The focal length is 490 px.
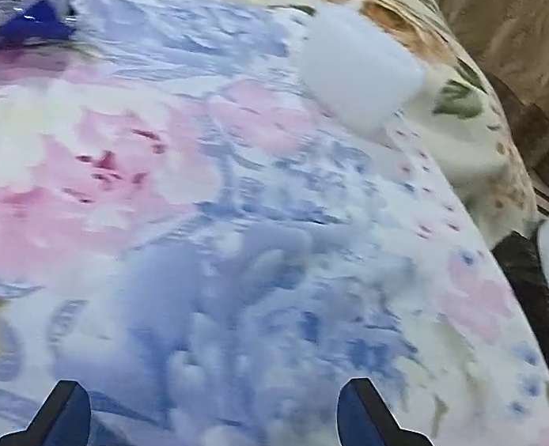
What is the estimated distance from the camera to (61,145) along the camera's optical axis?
0.634ft

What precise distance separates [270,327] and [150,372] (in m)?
0.05

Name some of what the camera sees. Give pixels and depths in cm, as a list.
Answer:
- white cup (358,76): 28.2 cm
- floral quilt (73,234): 16.6 cm

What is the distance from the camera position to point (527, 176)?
21.51 inches

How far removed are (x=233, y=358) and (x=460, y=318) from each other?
127 mm

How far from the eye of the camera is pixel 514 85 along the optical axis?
5.299 feet

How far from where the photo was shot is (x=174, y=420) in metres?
0.14

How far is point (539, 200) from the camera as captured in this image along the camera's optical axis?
1.71 meters

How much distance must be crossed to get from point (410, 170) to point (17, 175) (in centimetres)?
22.6

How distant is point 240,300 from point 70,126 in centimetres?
11.0

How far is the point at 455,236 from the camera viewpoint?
0.27m

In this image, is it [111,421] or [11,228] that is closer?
[111,421]

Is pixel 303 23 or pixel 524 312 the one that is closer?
pixel 524 312

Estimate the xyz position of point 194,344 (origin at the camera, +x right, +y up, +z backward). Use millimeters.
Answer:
(-26, -40, -157)

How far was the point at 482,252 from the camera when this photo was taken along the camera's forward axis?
10.72 inches

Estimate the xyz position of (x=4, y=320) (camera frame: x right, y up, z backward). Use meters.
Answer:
(-0.084, -0.030, -0.133)

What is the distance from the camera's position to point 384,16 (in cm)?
47.3

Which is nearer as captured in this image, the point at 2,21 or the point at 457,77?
the point at 2,21
